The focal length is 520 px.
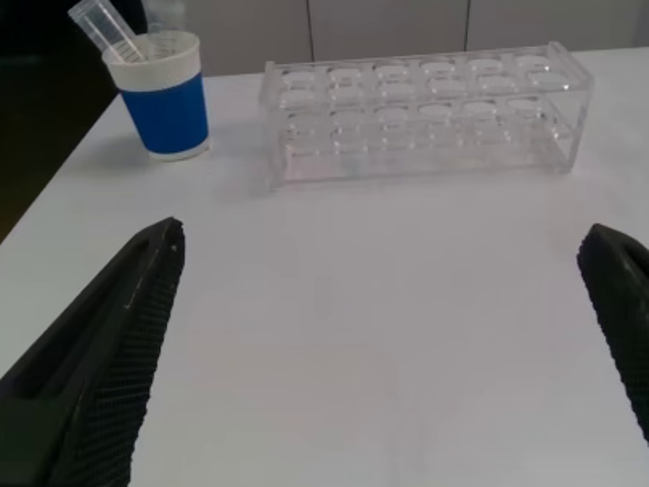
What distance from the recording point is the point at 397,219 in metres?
0.373

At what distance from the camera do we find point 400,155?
1.342ft

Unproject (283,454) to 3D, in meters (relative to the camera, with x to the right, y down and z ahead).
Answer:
(-0.019, 0.098, 0.239)

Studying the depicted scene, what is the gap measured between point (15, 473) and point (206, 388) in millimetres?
217

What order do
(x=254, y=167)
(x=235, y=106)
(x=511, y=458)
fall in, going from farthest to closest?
(x=235, y=106) → (x=254, y=167) → (x=511, y=458)

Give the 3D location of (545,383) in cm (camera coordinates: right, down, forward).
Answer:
(11.1, 7.0, 25.7)

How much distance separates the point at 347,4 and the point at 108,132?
0.950m

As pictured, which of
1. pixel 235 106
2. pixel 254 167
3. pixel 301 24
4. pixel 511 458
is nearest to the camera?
pixel 511 458

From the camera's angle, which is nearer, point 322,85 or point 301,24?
point 322,85

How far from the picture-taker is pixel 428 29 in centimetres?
132.6

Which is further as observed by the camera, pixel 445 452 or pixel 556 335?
pixel 556 335

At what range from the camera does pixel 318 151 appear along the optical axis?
40.6 centimetres

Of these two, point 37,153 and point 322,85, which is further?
point 37,153

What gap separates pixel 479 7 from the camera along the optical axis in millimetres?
1269

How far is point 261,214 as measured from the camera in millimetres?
392

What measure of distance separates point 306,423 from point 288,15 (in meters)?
1.232

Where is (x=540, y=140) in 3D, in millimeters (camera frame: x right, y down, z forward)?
(168, -80, 402)

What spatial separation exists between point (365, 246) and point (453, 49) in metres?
1.165

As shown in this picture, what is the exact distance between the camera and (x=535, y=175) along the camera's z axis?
15.92 inches

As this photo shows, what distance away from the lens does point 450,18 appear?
130.5cm

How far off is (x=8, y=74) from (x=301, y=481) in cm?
331.1

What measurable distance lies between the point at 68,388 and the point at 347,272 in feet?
0.870

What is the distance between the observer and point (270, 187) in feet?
1.377
